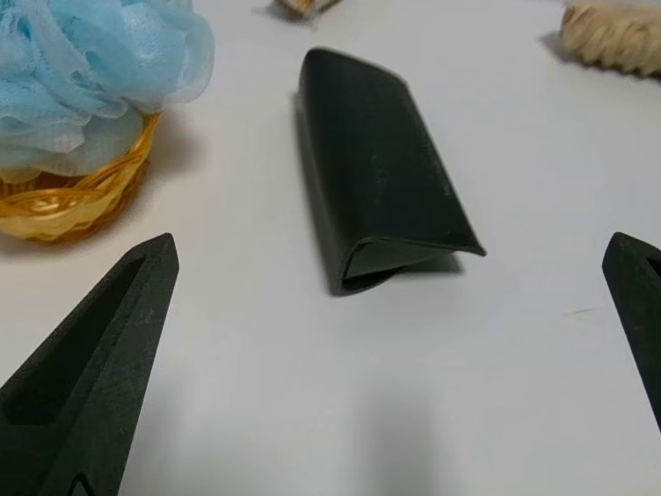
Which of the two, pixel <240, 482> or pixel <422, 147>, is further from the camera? pixel <422, 147>
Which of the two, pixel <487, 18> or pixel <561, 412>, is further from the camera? pixel <487, 18>
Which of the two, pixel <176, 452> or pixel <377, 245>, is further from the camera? pixel <377, 245>
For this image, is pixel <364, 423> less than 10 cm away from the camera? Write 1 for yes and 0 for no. 0
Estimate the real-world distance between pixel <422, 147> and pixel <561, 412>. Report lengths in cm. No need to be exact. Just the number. 16
